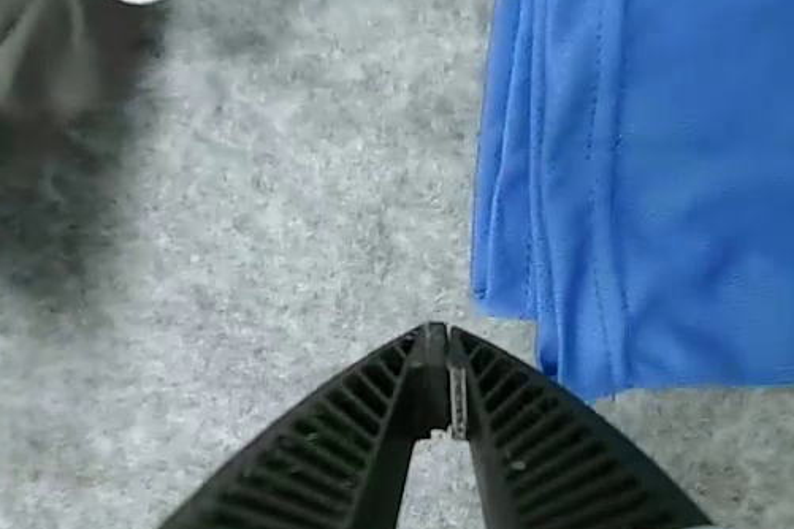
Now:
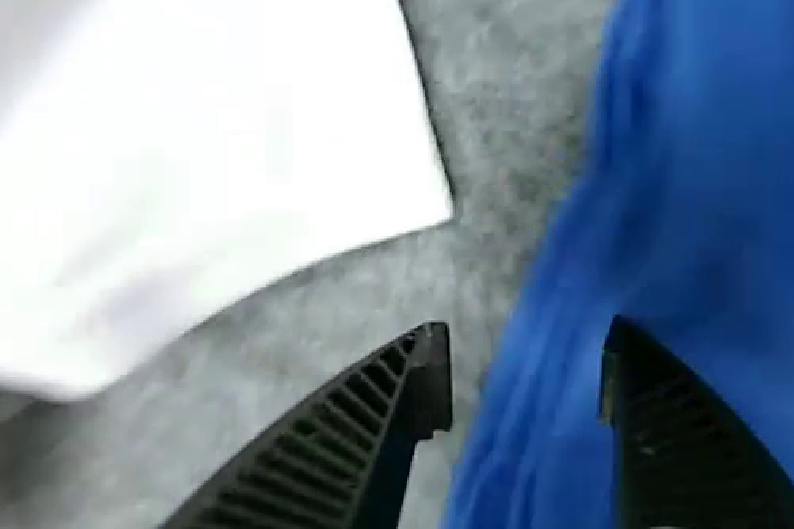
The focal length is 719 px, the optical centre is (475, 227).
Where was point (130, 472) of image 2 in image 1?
[185, 221]
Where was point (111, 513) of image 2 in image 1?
[168, 275]
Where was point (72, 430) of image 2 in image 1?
[132, 177]
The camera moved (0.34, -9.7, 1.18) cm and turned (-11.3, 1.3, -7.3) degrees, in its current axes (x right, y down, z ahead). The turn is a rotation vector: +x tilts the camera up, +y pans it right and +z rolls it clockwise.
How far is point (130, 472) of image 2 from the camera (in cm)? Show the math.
In image 1: (185, 221)
Lens distortion: small
With the camera's turn undone = (185, 221) rotated by (11.3, -1.3, 7.3) degrees = (170, 37)
Disparity in y = 37 - 472 = -435 px
Pixels from centre = 37 - 227 = -190 px
Depth = (focal length * move down - pixels from centre * move ahead) / disparity = (719 * (-9.7) - (-190) * 1.18) / (-435) = (-6974.3 - (-224.2)) / (-435) = -6750.1 / (-435) = 15.5 cm
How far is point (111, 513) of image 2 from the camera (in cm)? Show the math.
In image 1: (168, 275)
Lens distortion: small
With the camera's turn undone = (168, 275) rotated by (11.3, -1.3, 7.3) degrees = (150, 91)
Disparity in y = 91 - 513 = -422 px
Pixels from centre = 91 - 227 = -136 px
Depth = (focal length * move down - pixels from centre * move ahead) / disparity = (719 * (-9.7) - (-136) * 1.18) / (-422) = (-6974.3 - (-160.48)) / (-422) = -6813.82 / (-422) = 16.1 cm
